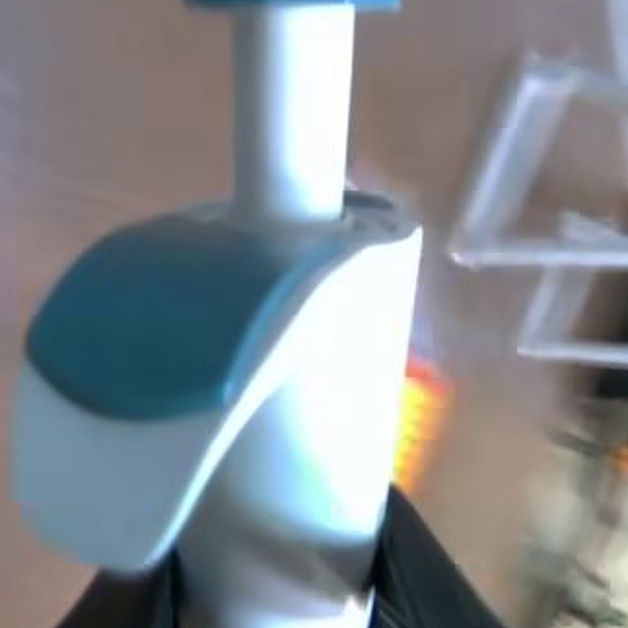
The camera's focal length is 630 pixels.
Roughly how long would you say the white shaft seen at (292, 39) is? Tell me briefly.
I'd guess 2.1 centimetres.
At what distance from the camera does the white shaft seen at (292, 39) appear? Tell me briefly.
Somewhere near 5.9 centimetres.
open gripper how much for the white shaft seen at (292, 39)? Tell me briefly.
Best guess: 1.1 centimetres.
